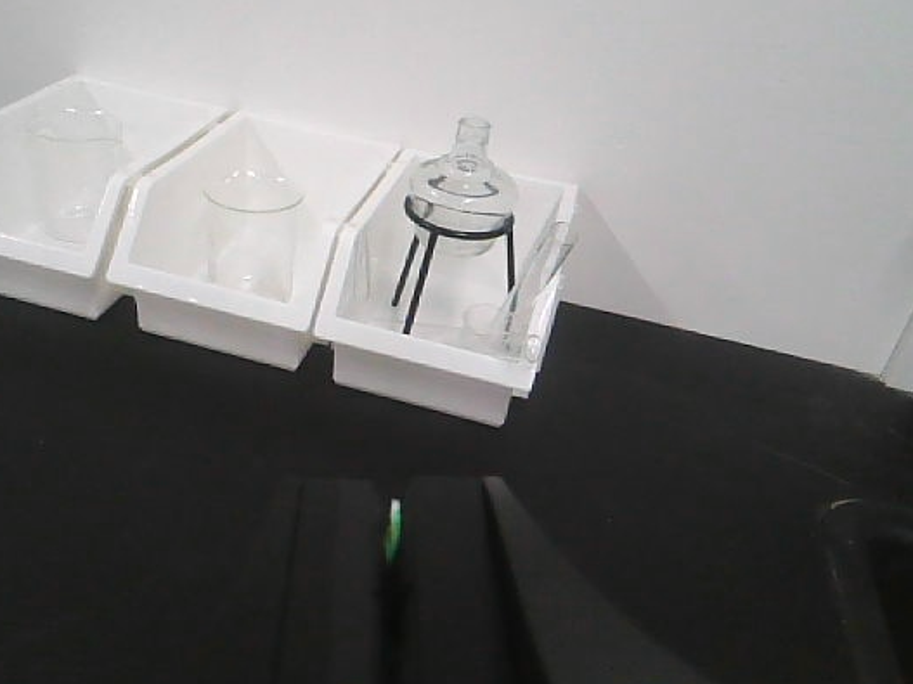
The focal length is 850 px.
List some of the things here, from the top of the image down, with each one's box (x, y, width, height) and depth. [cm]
- glass beaker: [28, 102, 100, 140], 73.0 cm
- white plastic bin: [107, 113, 291, 256], 63.8 cm
- glass flask: [411, 116, 107, 140], 59.2 cm
- white plastic bin: [315, 152, 262, 274], 57.6 cm

